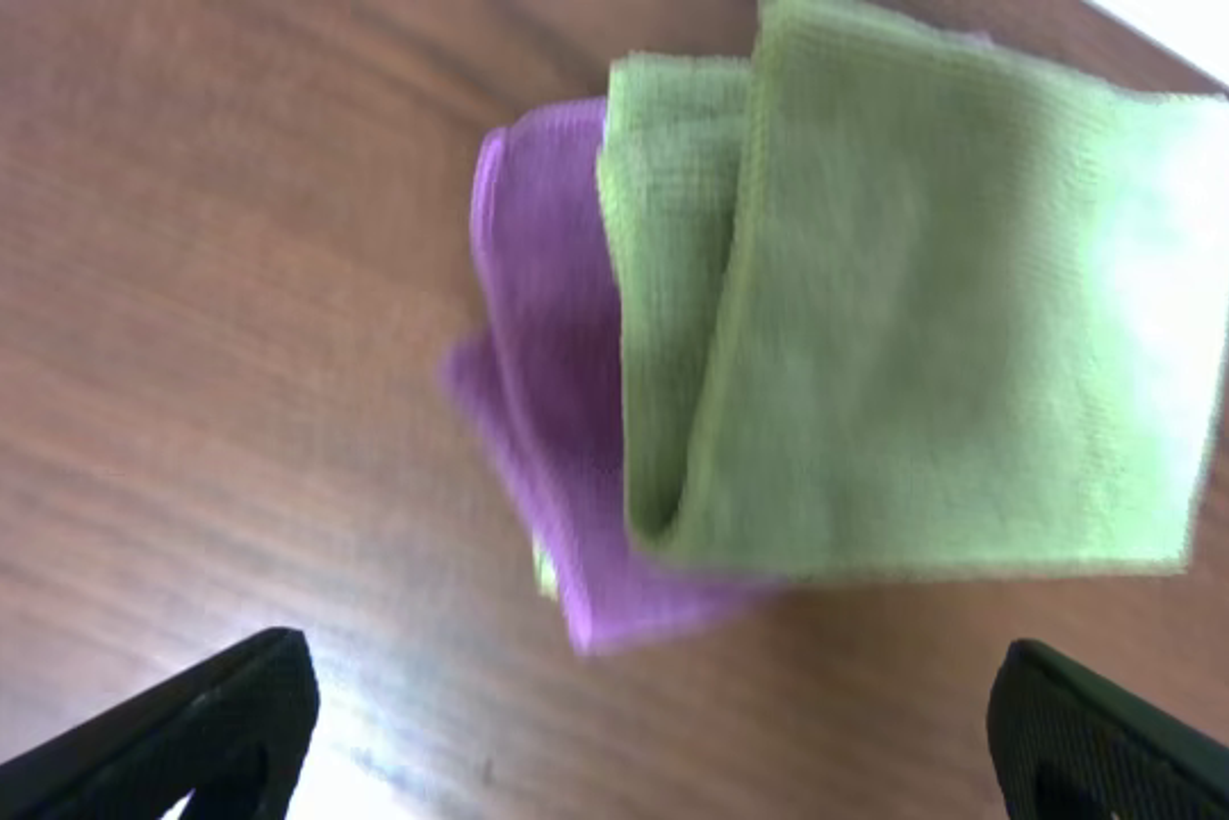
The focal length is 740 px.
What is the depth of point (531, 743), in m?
0.222
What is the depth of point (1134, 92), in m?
0.280
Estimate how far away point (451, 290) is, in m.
0.223
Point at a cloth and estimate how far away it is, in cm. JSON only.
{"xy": [533, 376], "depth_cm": 16.8}
